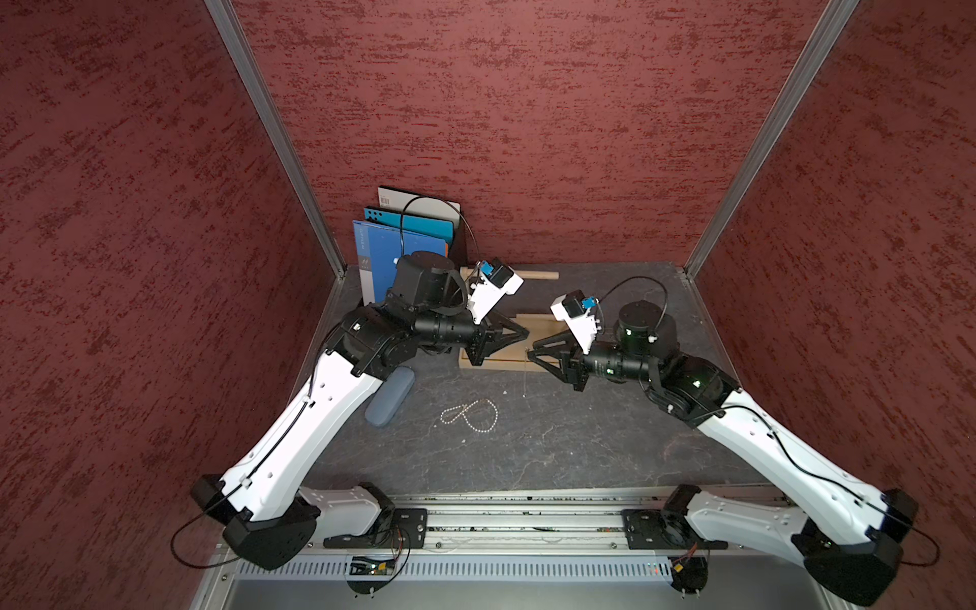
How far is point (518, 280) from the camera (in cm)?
51.9
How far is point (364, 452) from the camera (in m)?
0.86
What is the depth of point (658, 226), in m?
1.15
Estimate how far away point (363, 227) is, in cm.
89.8
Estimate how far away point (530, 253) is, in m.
1.23
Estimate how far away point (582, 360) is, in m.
0.56
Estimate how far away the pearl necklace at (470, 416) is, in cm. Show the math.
Opposite edges: (441, 416), (499, 416)
True size ≈ 14.5 cm
Apparent size = 499 − 441 = 58 px
Focal length ≈ 370 px
Distance = focal length × true size / apparent size = 370 × 14.5 / 58 = 92.5 cm
